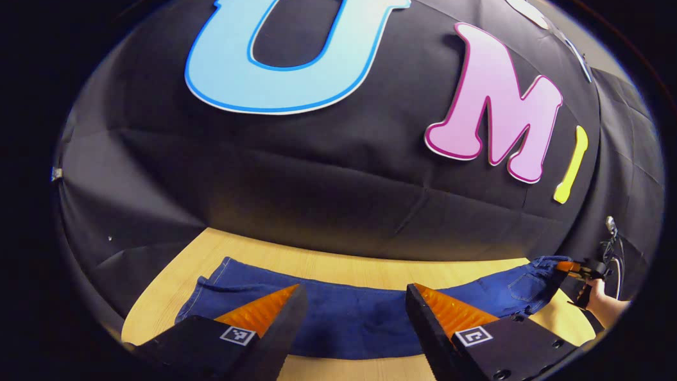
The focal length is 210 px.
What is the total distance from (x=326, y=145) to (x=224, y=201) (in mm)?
258

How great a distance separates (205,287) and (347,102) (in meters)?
0.437

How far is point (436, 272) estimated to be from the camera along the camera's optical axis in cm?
47.8

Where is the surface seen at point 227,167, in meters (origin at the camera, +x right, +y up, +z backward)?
(-0.196, 0.047, -0.322)

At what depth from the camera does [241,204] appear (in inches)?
15.26

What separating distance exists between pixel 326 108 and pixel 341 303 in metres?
0.385

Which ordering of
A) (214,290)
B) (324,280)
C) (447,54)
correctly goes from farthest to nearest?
(324,280) → (214,290) → (447,54)

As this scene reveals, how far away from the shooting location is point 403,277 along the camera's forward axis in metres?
0.454

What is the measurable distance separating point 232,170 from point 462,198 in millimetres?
438

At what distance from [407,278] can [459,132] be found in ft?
1.311

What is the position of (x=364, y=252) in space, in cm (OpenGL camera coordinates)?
(6.2, -17.6, -48.7)

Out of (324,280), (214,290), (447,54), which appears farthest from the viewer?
(324,280)

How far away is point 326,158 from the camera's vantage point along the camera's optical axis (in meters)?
0.309

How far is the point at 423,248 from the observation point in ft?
1.538

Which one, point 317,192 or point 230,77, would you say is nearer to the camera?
point 230,77

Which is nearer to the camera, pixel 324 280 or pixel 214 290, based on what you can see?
pixel 214 290

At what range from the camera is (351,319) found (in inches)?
11.93

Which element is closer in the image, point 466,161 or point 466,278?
point 466,161

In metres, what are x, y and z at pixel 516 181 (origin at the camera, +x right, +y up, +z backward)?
(0.382, 0.025, -0.321)

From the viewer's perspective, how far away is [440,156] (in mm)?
303

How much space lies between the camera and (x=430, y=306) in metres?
0.095

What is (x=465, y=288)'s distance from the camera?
40.1 cm

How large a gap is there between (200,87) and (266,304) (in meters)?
0.320
